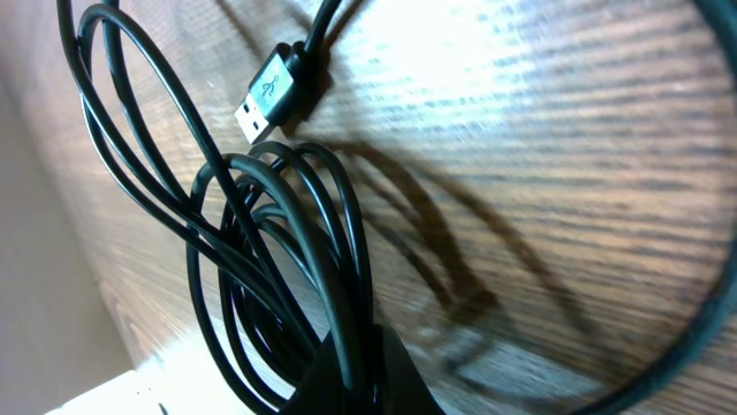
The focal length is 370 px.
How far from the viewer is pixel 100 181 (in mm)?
334

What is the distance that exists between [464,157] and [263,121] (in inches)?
2.59

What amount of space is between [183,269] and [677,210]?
259 mm

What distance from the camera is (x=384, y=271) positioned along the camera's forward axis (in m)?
0.107

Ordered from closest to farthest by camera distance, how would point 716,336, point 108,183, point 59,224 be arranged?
1. point 716,336
2. point 108,183
3. point 59,224

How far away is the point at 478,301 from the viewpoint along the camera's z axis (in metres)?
0.088

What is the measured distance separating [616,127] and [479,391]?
74 mm

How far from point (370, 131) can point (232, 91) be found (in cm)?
6.4

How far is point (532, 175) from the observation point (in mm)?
69

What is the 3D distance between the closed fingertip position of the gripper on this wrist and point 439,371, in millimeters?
27

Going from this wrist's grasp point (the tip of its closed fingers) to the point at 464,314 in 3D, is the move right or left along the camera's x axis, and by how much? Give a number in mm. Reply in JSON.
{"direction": "right", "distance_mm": 25}

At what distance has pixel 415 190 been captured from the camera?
0.089 metres

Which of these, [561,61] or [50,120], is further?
[50,120]

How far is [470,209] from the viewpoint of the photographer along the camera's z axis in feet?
0.265

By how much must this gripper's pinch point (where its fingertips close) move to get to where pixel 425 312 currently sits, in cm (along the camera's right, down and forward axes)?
(1.7, -0.6, 0.7)

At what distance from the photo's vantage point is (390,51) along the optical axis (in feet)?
0.265

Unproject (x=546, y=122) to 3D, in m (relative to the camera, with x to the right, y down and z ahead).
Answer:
(0.031, -0.014, 0.064)

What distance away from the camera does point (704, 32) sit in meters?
0.048

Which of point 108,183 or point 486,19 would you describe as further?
point 108,183

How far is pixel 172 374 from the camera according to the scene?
0.432 m

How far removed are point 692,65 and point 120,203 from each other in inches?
14.12

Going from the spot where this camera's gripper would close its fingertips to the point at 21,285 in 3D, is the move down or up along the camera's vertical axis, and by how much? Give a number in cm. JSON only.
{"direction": "down", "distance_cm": 9.3}

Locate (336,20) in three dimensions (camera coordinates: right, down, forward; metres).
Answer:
(-0.007, -0.044, 0.088)

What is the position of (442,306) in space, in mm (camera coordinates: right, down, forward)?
(20, 26, 96)

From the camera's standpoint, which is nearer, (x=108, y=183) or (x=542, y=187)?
(x=542, y=187)

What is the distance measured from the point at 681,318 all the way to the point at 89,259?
2.476ft

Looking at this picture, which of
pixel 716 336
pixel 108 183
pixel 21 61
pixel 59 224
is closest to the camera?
pixel 716 336
